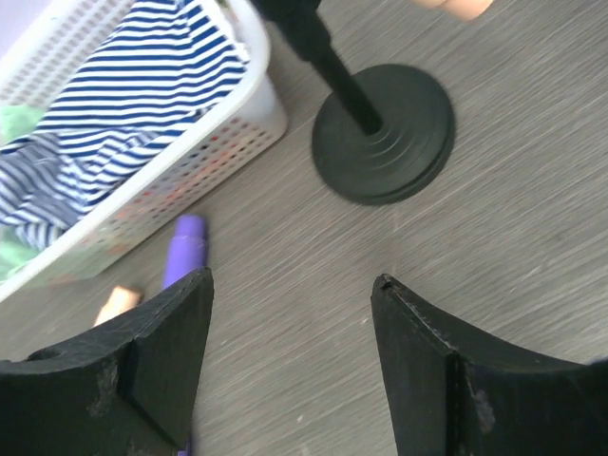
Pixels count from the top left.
Relative to the jaws, the side-to-side position of the black stand at x=383, y=133 is 6.5 cm to the right.
The black stand at x=383, y=133 lies at roughly 29.8 cm from the camera.
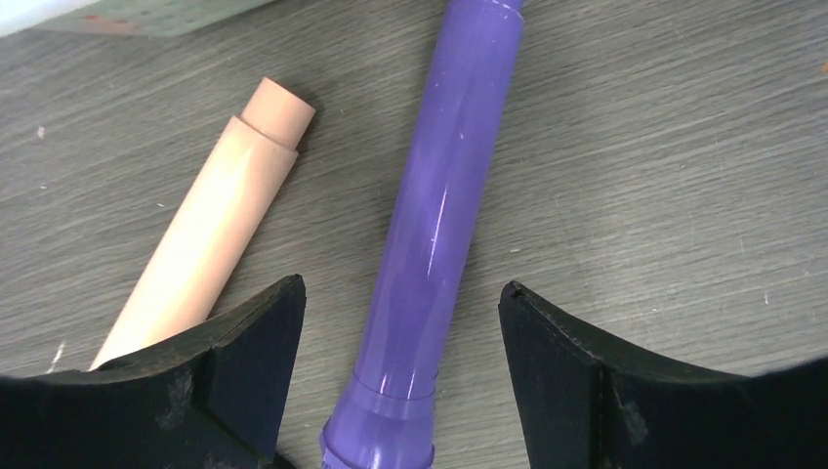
Relative to the jaws, the side-to-side position of the purple microphone is 0.9 cm to the left.
The purple microphone lies at roughly 16.0 cm from the camera.
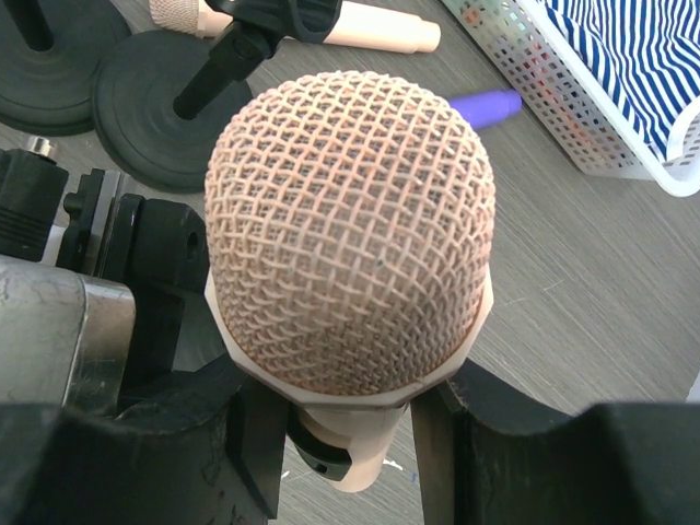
Relative to the jaws, the side-to-side position of the stand at x=22, y=48 is 20.7 cm to the left.
The basket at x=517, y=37 lies at roughly 39.6 cm from the camera.
